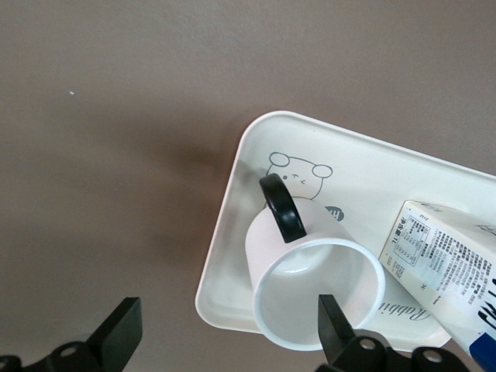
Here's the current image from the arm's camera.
Input: I need the width of the black handle.
Output: 1.5 centimeters
Input: What's your best estimate of how long the black handle is?
Output: 5.0 centimeters
Input: If I'm looking through this camera, how far away is the tray?
Output: 27.5 centimeters
Input: Quick one: depth of the white cup?
Output: 29.6 centimeters
